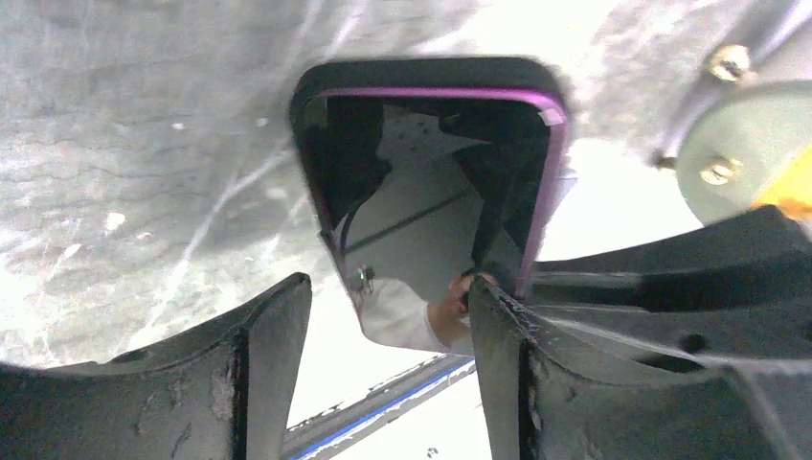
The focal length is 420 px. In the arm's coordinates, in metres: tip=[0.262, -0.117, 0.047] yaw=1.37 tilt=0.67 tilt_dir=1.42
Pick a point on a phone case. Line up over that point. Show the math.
Phone case: pixel (422, 70)
Where the gripper would land: (378, 270)
Error right in the picture ≈ 0.015 m
Error up in the picture ≈ 0.073 m
Picture right, in the arm's axes = (cos(yaw), sin(yaw)) = (cos(1.37), sin(1.37)) = (0.199, 0.980)
Picture up, in the arm's axes = (-sin(yaw), cos(yaw)) = (-0.980, 0.199)
Move = error right * picture right + error up * picture up = 0.015 * (0.199, 0.980) + 0.073 * (-0.980, 0.199) = (-0.069, 0.029) m
New position = tip + move = (0.262, -0.117) + (-0.069, 0.029) = (0.193, -0.088) m
Length of the move = sqrt((-0.069)^2 + 0.029^2) = 0.075 m
Lined up before the move (within 0.02 m)? 0.075 >= 0.02, so no
